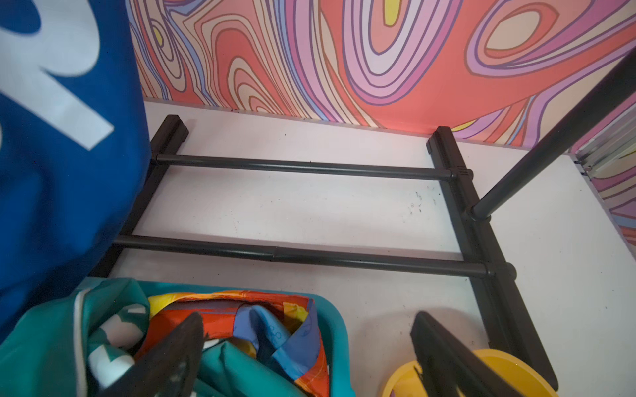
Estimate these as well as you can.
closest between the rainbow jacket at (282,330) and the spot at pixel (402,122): rainbow jacket at (282,330)
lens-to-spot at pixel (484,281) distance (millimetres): 293
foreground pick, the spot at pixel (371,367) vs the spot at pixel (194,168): spot at pixel (371,367)
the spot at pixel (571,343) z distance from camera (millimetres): 276
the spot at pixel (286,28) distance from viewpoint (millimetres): 433
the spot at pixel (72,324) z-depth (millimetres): 145
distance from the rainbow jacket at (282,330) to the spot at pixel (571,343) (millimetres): 366
